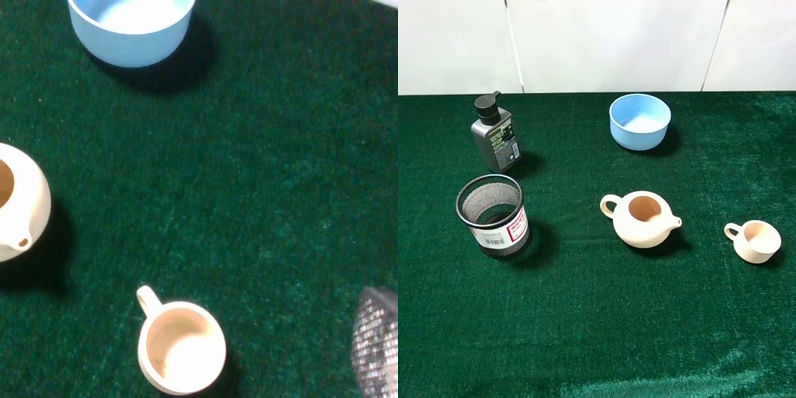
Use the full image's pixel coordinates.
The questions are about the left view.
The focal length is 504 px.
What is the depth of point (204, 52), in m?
0.479
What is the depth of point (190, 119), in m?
0.447
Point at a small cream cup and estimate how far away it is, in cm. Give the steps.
Position in the image: (181, 349)
Opposite edges: (138, 340), (224, 339)
Apparent size = √((224 - 138)² + (340 - 339)²) = 86 px
Actual size ≈ 5.6 cm
Distance from the camera = focal length · actual size / apparent size = 504 · 5.6 / 86 = 32.8 cm
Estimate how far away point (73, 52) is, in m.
0.470
